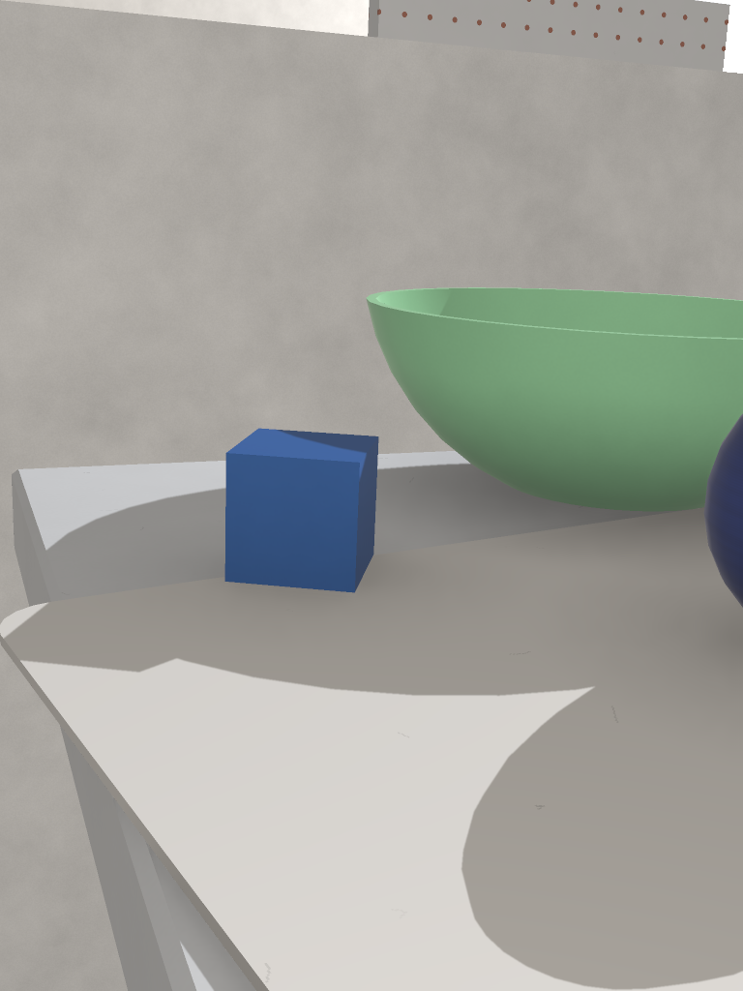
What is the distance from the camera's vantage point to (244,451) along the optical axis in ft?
0.801

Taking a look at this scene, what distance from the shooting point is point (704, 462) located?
0.293 m

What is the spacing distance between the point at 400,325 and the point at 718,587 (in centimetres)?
11.1

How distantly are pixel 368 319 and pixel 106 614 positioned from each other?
42.1 centimetres

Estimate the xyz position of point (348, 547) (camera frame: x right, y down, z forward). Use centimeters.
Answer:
(-0.5, 1.1, 24.3)

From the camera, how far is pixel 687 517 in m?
0.319

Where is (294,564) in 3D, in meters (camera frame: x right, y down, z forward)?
(-0.017, 0.015, 0.246)

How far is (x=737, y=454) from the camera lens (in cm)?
21.0

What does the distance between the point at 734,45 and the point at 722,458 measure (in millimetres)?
3206

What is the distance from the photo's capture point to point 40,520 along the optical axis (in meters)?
0.298

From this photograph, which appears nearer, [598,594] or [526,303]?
[598,594]

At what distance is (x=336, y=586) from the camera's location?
0.246 metres

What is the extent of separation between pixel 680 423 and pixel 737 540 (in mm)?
78

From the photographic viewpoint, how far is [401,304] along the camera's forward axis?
0.376 m

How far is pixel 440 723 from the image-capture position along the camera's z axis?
18.5 cm

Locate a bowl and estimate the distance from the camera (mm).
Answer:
(572, 386), 280 mm

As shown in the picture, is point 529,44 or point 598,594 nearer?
point 598,594
